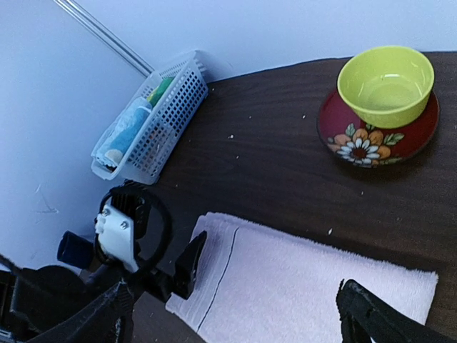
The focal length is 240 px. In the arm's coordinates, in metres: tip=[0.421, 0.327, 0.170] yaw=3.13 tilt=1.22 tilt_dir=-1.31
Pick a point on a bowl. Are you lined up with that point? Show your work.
Bowl: at (384, 82)
Where the gripper would land if lowered vertically: (334, 313)
Gap right in the picture: about 0.143 m
Gap up in the picture: about 0.223 m
Picture right, in the arm's axes = (cos(yaw), sin(yaw)) = (cos(3.13), sin(3.13)) = (-1.000, 0.012)
Picture up, in the arm's axes = (-sin(yaw), cos(yaw)) = (-0.012, -1.000)
Move = gap right * picture right + gap up * picture up = 0.143 * (-1.000, 0.012) + 0.223 * (-0.012, -1.000) = (-0.146, -0.221) m
New position = tip + move = (0.421, 0.327) + (-0.146, -0.221) = (0.275, 0.106) m
Distance to move = sqrt((-0.146)^2 + (-0.221)^2) = 0.265 m
Lined up (within 0.02 m)? 0.265 >= 0.02, so no
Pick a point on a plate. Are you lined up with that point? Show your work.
Plate: at (354, 141)
Where the gripper would land if lowered vertically: (334, 313)
Gap right in the picture: about 0.072 m
Gap up in the picture: about 0.175 m
Picture right, in the arm's axes = (cos(yaw), sin(yaw)) = (cos(3.13), sin(3.13)) = (-1.000, 0.012)
Picture up, in the arm's axes = (-sin(yaw), cos(yaw)) = (-0.012, -1.000)
Move = gap right * picture right + gap up * picture up = 0.072 * (-1.000, 0.012) + 0.175 * (-0.012, -1.000) = (-0.074, -0.174) m
New position = tip + move = (0.421, 0.327) + (-0.074, -0.174) = (0.347, 0.153) m
Distance to move = sqrt((-0.074)^2 + (-0.174)^2) = 0.189 m
Lined up (within 0.02 m)? 0.189 >= 0.02, so no
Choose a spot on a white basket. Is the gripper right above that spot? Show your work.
White basket: at (143, 161)
Where the gripper would land if lowered vertically: (334, 313)
Gap right in the picture: about -0.287 m
Gap up in the picture: about 0.304 m
Picture right, in the arm's axes = (cos(yaw), sin(yaw)) = (cos(3.13), sin(3.13)) = (-1.000, 0.012)
Picture up, in the arm's axes = (-sin(yaw), cos(yaw)) = (-0.012, -1.000)
Move = gap right * picture right + gap up * picture up = -0.287 * (-1.000, 0.012) + 0.304 * (-0.012, -1.000) = (0.283, -0.307) m
New position = tip + move = (0.421, 0.327) + (0.283, -0.307) = (0.704, 0.020) m
Distance to move = sqrt(0.283^2 + (-0.307)^2) = 0.418 m
Lined up (within 0.02 m)? 0.418 >= 0.02, so no
